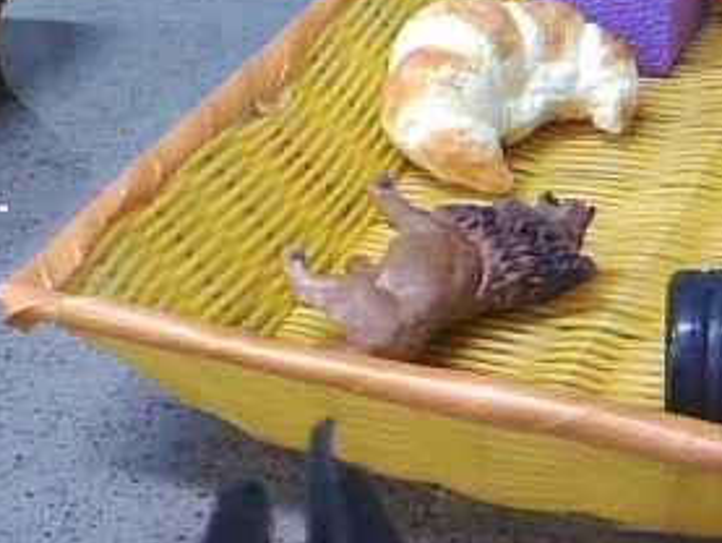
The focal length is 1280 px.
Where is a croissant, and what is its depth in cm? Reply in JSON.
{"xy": [483, 69], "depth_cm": 46.9}
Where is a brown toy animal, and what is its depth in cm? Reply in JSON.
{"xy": [460, 264], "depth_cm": 38.1}
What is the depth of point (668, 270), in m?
0.418
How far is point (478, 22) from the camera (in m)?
0.477
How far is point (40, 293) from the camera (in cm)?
33.7
